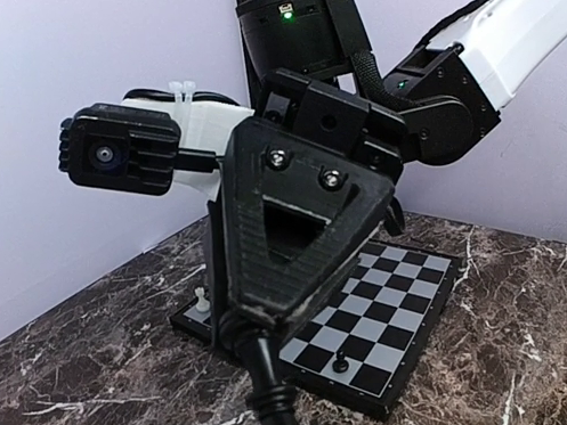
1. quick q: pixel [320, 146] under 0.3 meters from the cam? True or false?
True.
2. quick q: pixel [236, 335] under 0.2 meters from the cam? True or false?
True.
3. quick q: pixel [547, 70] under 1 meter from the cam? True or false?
True.
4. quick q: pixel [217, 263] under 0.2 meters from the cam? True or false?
True.
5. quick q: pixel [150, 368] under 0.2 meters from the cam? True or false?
False.
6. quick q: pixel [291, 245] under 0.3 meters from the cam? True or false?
True.
